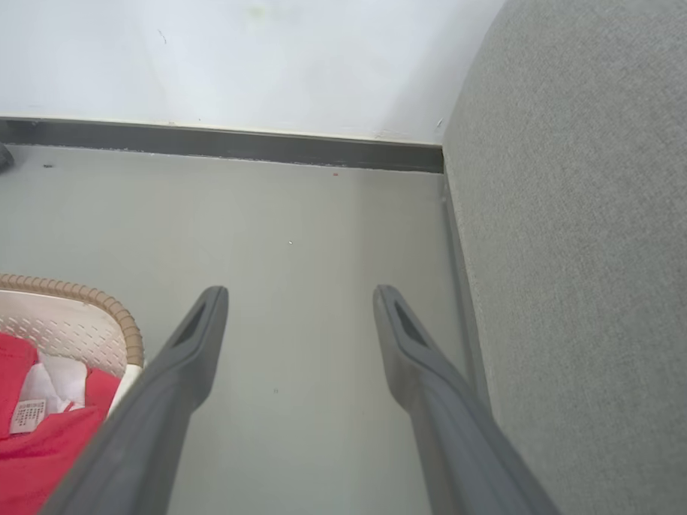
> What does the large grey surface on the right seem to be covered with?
Woven fabric
> the depth at the point seen at (622, 251)? Use a full sentence.
The depth at the point seen at (622, 251) is 0.174 m.
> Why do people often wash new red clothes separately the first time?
The dye may run
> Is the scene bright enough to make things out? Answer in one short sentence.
Yes, the light is soft and even, and things are easy to make out.
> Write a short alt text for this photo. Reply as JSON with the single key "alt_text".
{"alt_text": "Two gripper fingers above a plain grey floor, with red and white fabric at the lower left and a grey textured surface on the right."}
> What distance is the point seen at (208, 141) from the camera at? Use a full sentence.
The point seen at (208, 141) has a depth from the camera of 0.526 m.
